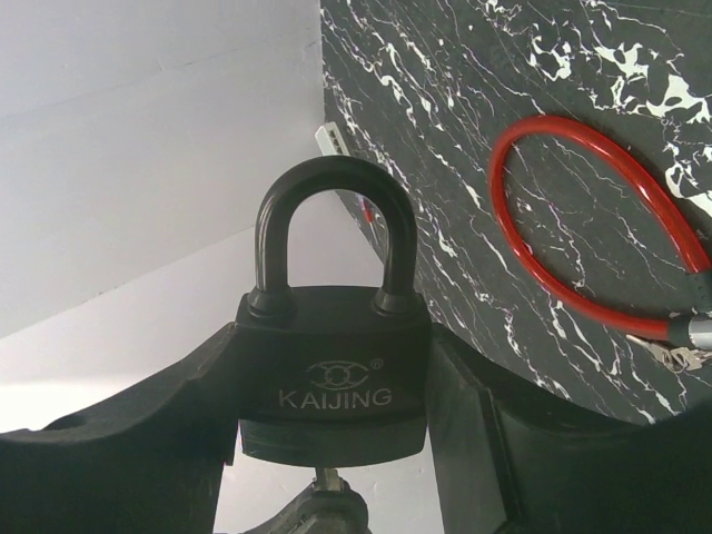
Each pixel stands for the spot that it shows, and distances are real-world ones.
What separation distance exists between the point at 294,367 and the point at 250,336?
0.01 m

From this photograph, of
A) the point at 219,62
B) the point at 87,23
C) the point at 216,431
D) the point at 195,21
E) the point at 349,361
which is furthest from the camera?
the point at 219,62

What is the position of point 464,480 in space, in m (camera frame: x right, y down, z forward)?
(0.022, 0.043, 0.098)

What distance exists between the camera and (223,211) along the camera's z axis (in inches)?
36.16

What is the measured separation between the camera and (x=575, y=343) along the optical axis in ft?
1.54

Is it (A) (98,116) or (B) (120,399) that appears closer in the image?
(B) (120,399)

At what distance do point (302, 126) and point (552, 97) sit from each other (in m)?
0.55

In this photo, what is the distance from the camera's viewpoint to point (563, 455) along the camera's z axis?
55 millimetres

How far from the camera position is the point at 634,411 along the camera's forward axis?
43.2 cm

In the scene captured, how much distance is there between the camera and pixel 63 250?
0.79 m

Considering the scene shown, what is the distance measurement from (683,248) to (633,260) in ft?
0.18

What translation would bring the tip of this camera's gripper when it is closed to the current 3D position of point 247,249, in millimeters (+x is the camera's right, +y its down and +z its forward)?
(-216, -56, 831)

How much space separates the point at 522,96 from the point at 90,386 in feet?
2.77

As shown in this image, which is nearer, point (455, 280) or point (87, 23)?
point (87, 23)

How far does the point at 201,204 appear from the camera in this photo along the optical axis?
0.87m

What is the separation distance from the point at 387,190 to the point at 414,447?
0.251 ft

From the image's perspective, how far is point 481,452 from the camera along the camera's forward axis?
85 millimetres

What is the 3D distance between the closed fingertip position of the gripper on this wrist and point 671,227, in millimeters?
259

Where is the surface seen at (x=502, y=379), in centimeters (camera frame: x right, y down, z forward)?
(2.9, 2.3, 9.7)

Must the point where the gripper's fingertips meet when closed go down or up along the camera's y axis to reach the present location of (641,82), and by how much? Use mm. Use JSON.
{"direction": "up", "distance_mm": 131}

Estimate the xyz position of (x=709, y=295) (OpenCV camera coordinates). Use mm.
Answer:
(215, 17, 296)

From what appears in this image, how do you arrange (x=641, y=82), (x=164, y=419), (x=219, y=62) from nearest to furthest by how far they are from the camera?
(x=164, y=419), (x=641, y=82), (x=219, y=62)

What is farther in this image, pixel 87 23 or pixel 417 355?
pixel 87 23

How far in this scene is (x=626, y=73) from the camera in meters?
0.30

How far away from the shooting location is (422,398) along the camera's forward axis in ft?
0.46

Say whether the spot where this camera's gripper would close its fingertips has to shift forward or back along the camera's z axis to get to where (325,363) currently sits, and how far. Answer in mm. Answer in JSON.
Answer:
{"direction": "back", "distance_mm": 20}

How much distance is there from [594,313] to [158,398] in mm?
398
